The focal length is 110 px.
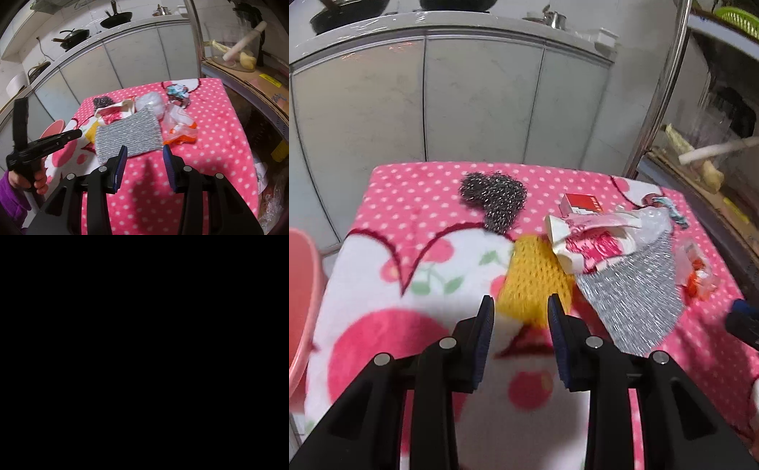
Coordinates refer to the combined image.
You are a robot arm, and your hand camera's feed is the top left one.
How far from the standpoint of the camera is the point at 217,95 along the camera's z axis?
0.750ft

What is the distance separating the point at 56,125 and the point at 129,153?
46.5 cm

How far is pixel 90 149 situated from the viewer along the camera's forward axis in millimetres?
229

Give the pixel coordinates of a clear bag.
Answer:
(153, 101)

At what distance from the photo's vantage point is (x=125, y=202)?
0.129 meters

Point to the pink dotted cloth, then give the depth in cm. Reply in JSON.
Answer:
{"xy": [213, 144], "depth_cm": 15.6}

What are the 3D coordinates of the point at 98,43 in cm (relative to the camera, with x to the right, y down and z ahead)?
(-32.1, -51.9, 58.5)

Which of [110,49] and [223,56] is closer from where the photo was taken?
[223,56]

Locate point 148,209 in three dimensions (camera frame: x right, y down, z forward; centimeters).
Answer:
(0.5, 12.2, 11.5)

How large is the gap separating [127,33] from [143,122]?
71.5 cm

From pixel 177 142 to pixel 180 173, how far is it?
10.7 centimetres

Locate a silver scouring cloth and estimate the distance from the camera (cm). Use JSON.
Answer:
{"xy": [128, 136], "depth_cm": 19.4}

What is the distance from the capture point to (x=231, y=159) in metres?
0.124

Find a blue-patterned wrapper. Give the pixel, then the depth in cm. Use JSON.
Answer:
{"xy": [177, 91], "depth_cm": 22.0}

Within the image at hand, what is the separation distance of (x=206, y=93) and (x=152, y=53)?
638mm

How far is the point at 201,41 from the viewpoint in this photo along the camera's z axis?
0.979ft

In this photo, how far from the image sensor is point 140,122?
203 mm

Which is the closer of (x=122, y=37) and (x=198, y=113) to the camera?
(x=198, y=113)

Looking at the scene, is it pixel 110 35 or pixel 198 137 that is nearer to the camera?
pixel 198 137

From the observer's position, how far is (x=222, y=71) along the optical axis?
25.8 centimetres

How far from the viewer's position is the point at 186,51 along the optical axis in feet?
2.442
